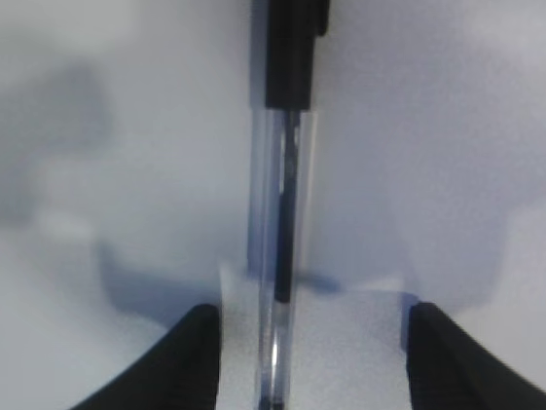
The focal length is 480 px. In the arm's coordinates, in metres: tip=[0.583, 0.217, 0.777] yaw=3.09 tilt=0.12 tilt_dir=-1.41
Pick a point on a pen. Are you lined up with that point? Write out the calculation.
Pen: pixel (281, 239)
Going straight down, the gripper lands at: (313, 334)
Offset right in the image: about -0.007 m
Offset up in the image: about 0.026 m
Image right, in the arm's axes = (cos(yaw), sin(yaw)) = (cos(3.09), sin(3.09)) = (-0.999, 0.052)
Image up, in the arm's axes = (-sin(yaw), cos(yaw)) = (-0.052, -0.999)
Move = offset right * image right + offset up * image up = -0.007 * (-0.999, 0.052) + 0.026 * (-0.052, -0.999) = (0.006, -0.026) m
Goal = tip + move = (0.583, 0.217) + (0.006, -0.026) = (0.589, 0.191) m
Length of the move = sqrt(0.006^2 + (-0.026)^2) = 0.027 m
Lined up (within 0.02 m)? 0.027 >= 0.02, so no
